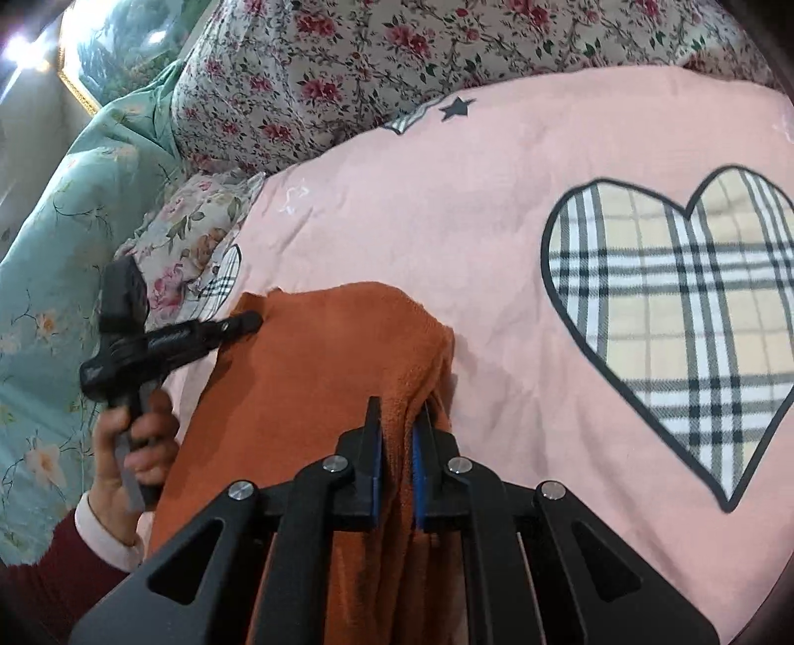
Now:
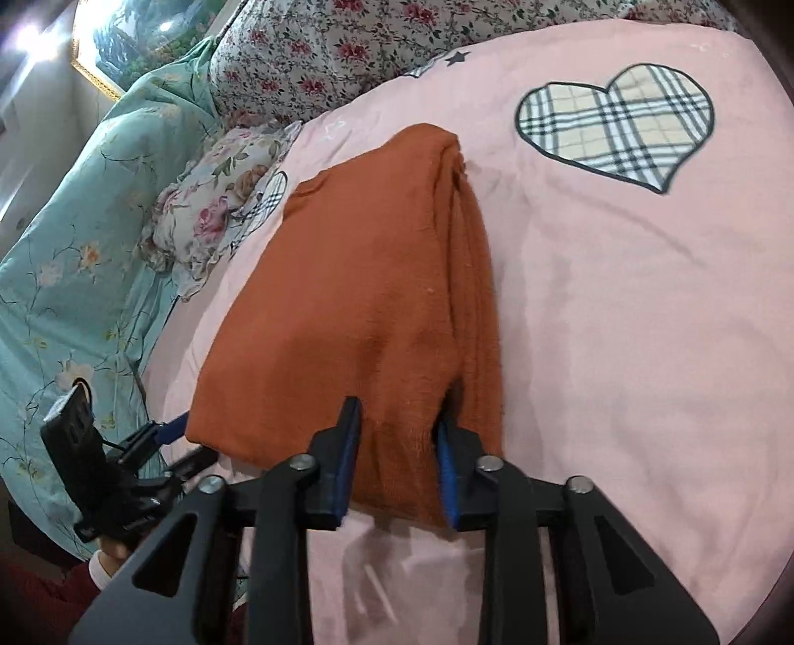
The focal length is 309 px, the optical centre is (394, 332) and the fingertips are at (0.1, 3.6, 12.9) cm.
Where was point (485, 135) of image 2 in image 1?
[495, 278]
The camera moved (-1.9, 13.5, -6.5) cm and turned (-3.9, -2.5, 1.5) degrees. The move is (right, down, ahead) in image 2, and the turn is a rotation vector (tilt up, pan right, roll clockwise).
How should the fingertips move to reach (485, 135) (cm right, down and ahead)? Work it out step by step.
Match in image 1: (495, 278)
Lens distortion: too large to triangulate
Estimated depth ~ 23.0 cm
Right of the camera ~ 8.2 cm
Down from the camera ~ -17.9 cm
From the fingertips = (right, down, depth) - fingertips = (8.2, -17.9, 23.0) - (0.1, 3.6, 12.9) = (8.1, -21.5, 10.1) cm
Between the fingers? no
